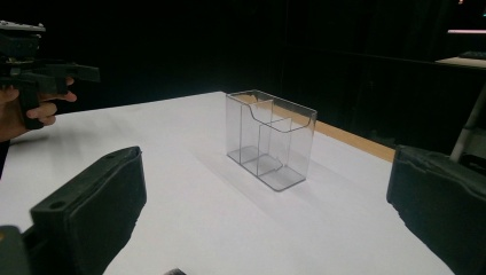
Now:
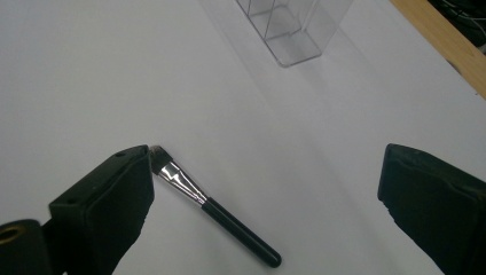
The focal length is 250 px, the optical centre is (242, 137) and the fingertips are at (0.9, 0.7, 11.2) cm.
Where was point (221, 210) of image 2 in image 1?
out of view
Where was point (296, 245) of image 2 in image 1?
out of view
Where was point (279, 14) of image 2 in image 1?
[264, 159]
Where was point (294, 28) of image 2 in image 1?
[277, 165]
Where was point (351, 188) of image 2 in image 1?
out of view
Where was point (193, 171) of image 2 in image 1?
out of view
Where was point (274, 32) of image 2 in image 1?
[263, 170]
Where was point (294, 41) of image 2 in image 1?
[280, 174]
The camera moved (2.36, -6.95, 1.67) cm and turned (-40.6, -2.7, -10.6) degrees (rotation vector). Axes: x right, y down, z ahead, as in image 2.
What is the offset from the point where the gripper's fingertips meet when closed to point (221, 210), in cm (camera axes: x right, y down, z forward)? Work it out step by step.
In image 1: out of view, so can't triangulate
Estimated depth ≈ 20.1 cm
Right of the camera = (x - centre x) * depth / focal length = (221 - 242) * 20.1 / 250 = -1.7 cm
Down from the camera = (y - centre y) * depth / focal length = (210 - 137) * 20.1 / 250 = 5.9 cm
From the fingertips = (right, down, depth) - fingertips = (-1.7, 5.9, 20.1) - (0.9, 0.7, 11.2) = (-2.6, 5.2, 8.9) cm
Between the fingers? no
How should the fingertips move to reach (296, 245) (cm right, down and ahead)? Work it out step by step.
In image 1: out of view, so can't triangulate
Estimated depth ≈ 20.5 cm
Right of the camera = (x - centre x) * depth / focal length = (296 - 242) * 20.5 / 250 = 4.4 cm
Down from the camera = (y - centre y) * depth / focal length = (245 - 137) * 20.5 / 250 = 8.9 cm
From the fingertips = (right, down, depth) - fingertips = (4.4, 8.9, 20.5) - (0.9, 0.7, 11.2) = (3.5, 8.2, 9.3) cm
Between the fingers? no
